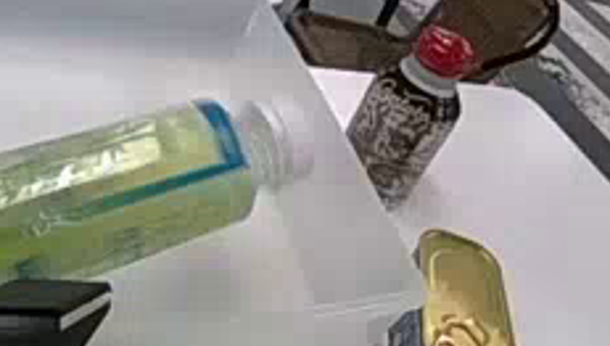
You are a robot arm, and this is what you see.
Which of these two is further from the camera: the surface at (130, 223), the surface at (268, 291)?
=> The surface at (268, 291).
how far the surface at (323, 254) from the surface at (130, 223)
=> 129 mm.
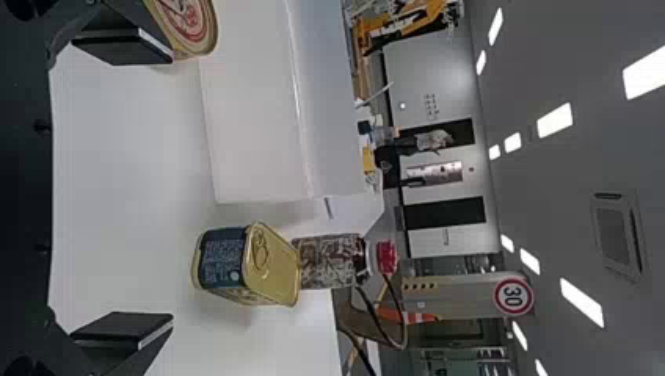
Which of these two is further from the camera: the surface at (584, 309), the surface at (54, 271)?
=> The surface at (584, 309).
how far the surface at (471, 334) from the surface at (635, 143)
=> 6160 mm.
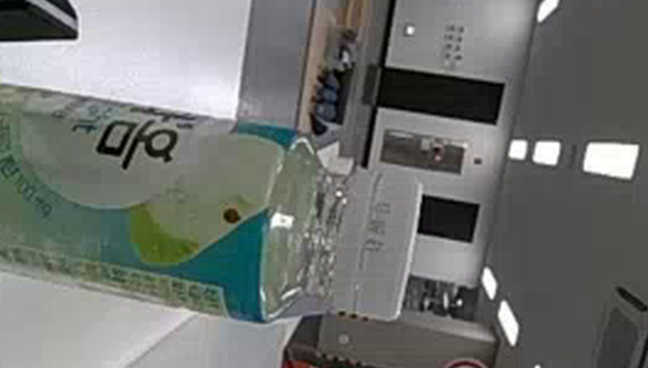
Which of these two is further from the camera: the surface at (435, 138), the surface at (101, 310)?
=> The surface at (435, 138).
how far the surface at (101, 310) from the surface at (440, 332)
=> 7362 mm.
